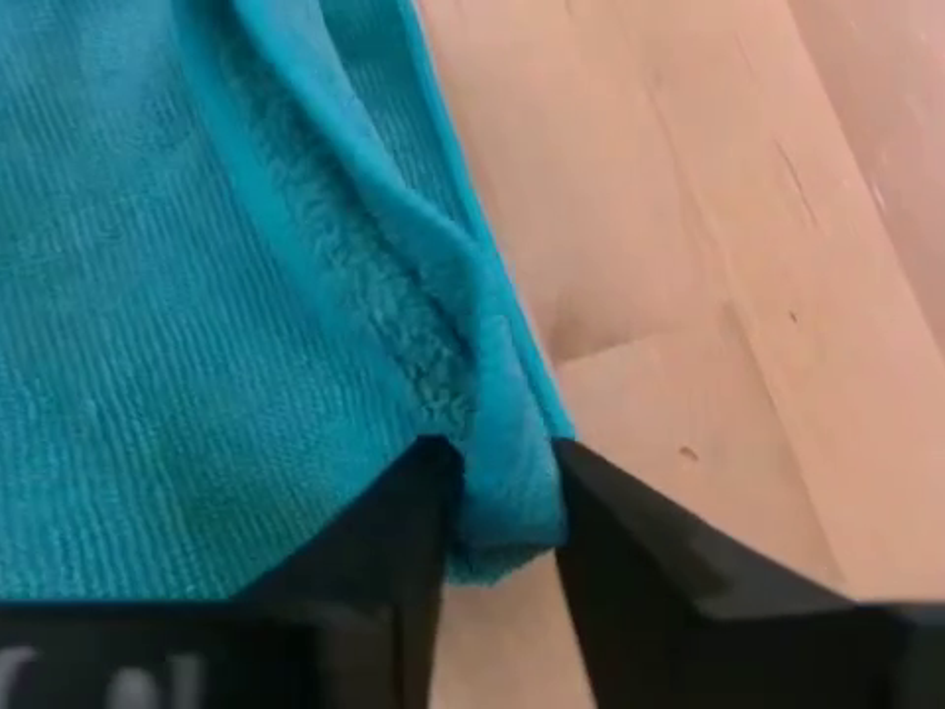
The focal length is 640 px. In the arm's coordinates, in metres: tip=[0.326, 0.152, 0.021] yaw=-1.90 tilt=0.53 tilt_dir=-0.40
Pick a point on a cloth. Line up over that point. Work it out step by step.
Cloth: at (54, 296)
Going straight down, the gripper lands at: (512, 466)
Gap right in the image ≈ -0.087 m
Gap up in the image ≈ 0.033 m
Image right, in the arm's axes = (cos(yaw), sin(yaw)) = (cos(-1.90), sin(-1.90)) = (-0.323, -0.946)
Image up, in the arm's axes = (-sin(yaw), cos(yaw)) = (0.946, -0.323)
Move = gap right × image right + gap up × image up = -0.087 × (-0.323, -0.946) + 0.033 × (0.946, -0.323) = (0.059, 0.072) m
New position = tip + move = (0.326, 0.152) + (0.059, 0.072) = (0.385, 0.224) m
Length of the move = √(0.059² + 0.072²) = 0.093 m
Lined up before the move (within 0.02 m)? 0.093 ≥ 0.02, so no
